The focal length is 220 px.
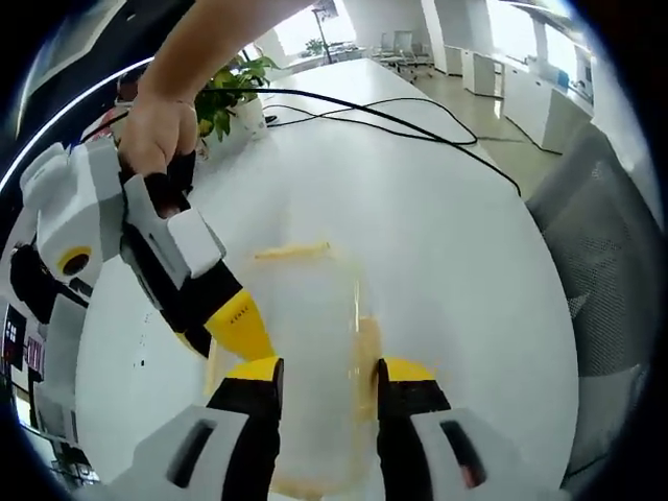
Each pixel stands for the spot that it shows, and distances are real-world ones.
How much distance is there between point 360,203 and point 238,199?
223 mm

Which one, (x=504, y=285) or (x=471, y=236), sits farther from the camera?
(x=471, y=236)

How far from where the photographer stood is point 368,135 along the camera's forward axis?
1.226 feet

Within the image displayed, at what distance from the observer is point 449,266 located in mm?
201

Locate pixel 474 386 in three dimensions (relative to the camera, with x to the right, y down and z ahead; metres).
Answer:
(0.122, 0.109, 0.135)

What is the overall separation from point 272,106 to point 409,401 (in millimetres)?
933

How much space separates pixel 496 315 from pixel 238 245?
32.6 centimetres

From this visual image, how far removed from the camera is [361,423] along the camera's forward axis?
14.7cm

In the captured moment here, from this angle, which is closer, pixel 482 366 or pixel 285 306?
pixel 482 366

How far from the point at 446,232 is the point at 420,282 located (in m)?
0.071

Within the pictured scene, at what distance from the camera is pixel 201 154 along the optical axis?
515mm

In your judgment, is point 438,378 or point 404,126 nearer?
point 438,378

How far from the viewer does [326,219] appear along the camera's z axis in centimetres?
27.8

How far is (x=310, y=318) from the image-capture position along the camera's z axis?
0.694 ft

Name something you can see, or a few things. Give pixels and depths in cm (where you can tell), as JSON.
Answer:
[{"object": "white worktop", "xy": [448, 240], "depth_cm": 21.7}, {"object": "clear container", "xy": [313, 344]}, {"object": "yellow latches", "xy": [367, 355]}]

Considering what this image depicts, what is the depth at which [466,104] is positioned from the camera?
1.911 meters

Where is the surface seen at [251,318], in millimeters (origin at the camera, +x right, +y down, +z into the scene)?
(-44, 33, 113)

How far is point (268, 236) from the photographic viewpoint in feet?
0.947
